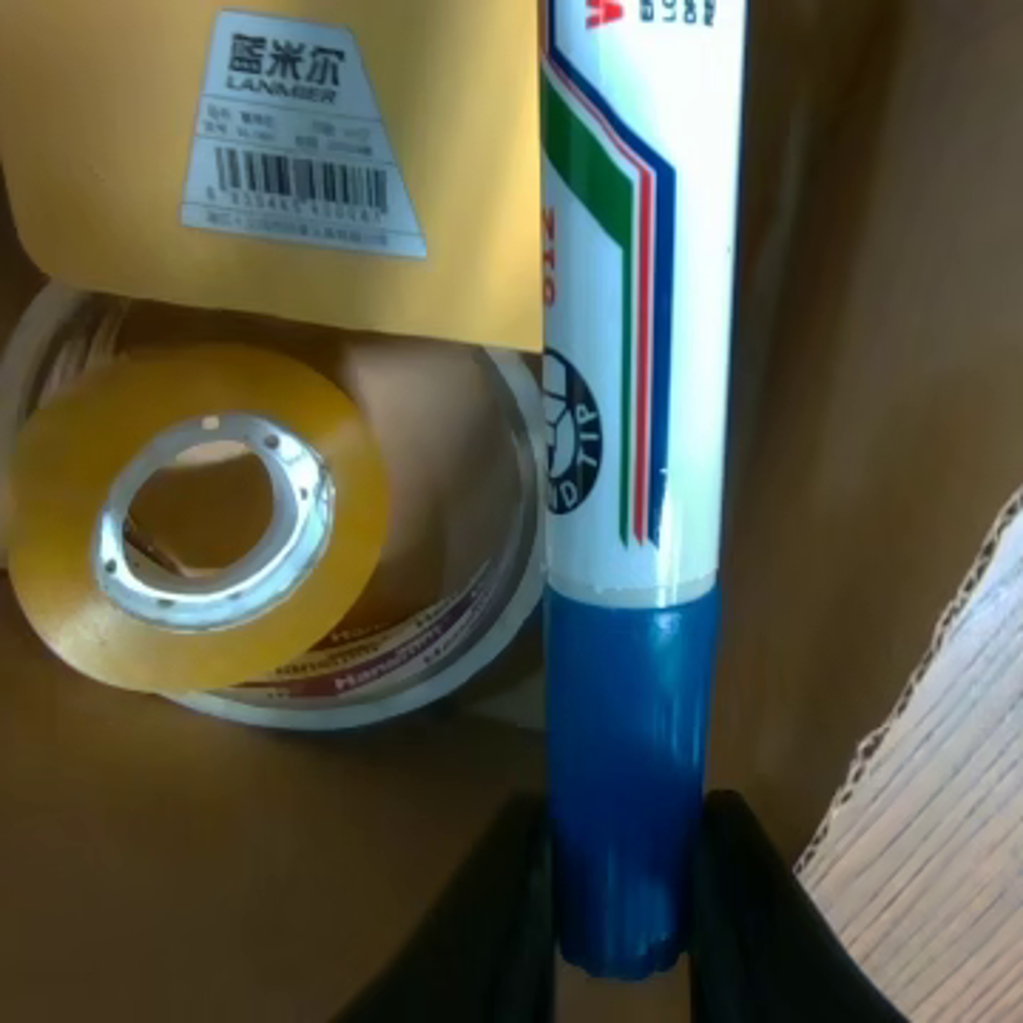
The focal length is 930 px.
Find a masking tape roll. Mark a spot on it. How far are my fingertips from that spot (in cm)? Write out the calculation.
Where the fingertips would meet: at (606, 839), depth ≈ 9.5 cm
Masking tape roll: at (169, 635), depth ≈ 15.3 cm
Ahead = object depth - fingertip depth = 15.3 - 9.5 = 5.8 cm
Right of the fingertips ≈ -7.3 cm
Down from the fingertips ≈ -1.3 cm
Distance = √(ahead² + right² + down²) = √(5.8² + (-7.3)² + (-1.3)²) = 9.4 cm
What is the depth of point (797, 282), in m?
0.157
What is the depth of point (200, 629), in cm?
15.4
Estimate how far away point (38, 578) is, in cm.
14.8
